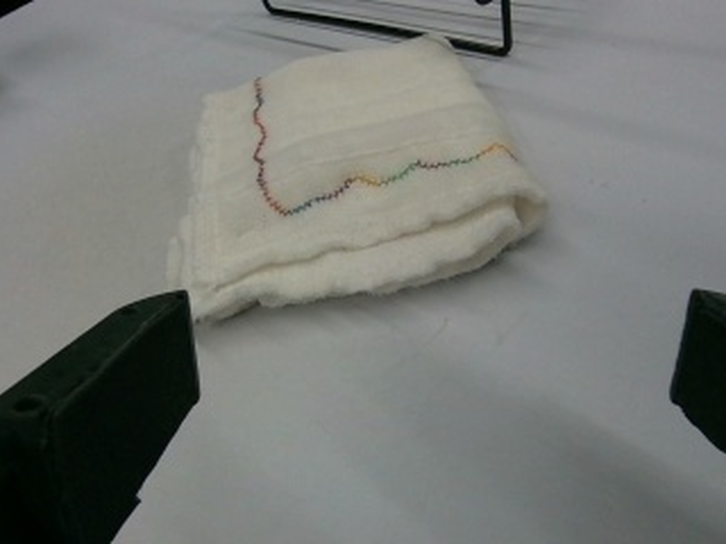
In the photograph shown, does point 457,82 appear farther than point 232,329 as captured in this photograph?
Yes

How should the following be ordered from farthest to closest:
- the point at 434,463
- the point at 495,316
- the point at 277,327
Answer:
the point at 277,327 → the point at 495,316 → the point at 434,463

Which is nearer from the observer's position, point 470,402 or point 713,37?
point 470,402

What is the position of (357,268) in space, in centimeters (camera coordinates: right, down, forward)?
(-0.2, -0.1, 17.2)

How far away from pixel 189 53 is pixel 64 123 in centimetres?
9.5

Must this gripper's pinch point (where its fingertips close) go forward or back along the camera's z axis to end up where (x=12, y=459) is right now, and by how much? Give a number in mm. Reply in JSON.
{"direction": "back", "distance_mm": 53}

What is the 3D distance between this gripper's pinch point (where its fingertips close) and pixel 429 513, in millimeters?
57

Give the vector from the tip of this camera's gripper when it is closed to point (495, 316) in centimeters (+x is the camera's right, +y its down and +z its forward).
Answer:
(2.8, 0.8, 4.4)

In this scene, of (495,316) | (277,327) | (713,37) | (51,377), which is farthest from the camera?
(713,37)

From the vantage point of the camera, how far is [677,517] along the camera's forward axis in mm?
110

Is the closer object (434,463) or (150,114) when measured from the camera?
(434,463)

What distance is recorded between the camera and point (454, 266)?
167mm

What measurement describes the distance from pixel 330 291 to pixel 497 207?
6.4 cm

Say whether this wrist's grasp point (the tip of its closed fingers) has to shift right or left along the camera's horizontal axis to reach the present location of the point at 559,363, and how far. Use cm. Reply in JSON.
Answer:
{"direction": "right", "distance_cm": 4.3}

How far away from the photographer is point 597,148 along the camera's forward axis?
19.0cm

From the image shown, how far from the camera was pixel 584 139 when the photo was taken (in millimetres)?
195

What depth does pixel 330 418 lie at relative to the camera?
150 mm

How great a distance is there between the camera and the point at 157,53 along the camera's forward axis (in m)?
0.36

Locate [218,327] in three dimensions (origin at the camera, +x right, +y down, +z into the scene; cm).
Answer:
(-5.3, 2.0, 18.4)

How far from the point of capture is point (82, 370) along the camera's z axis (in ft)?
0.22

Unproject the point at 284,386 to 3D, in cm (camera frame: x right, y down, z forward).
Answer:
(-2.5, 3.7, 16.1)

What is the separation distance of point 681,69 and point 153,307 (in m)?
0.23

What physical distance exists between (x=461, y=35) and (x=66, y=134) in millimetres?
250

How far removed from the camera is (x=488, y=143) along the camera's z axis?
0.594 feet

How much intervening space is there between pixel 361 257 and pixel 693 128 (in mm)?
138

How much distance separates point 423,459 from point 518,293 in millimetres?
61

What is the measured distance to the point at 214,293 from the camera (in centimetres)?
17.6
